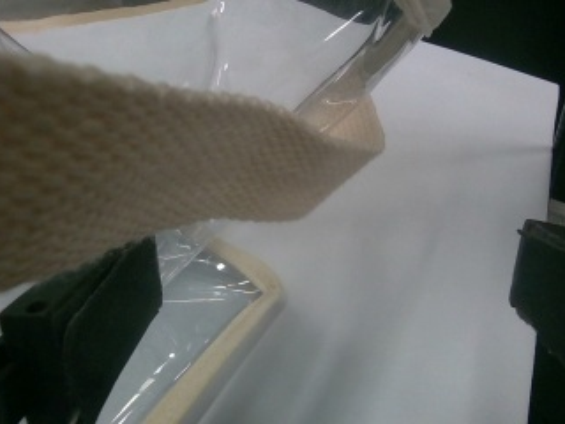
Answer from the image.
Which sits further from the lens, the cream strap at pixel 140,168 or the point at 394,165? the point at 394,165
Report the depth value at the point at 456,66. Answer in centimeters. 50.3 cm
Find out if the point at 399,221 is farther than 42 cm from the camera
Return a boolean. false
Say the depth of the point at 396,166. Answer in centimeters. 29.5 cm
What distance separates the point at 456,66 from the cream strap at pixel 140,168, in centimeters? 55.1 cm
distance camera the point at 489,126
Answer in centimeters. 37.7 cm
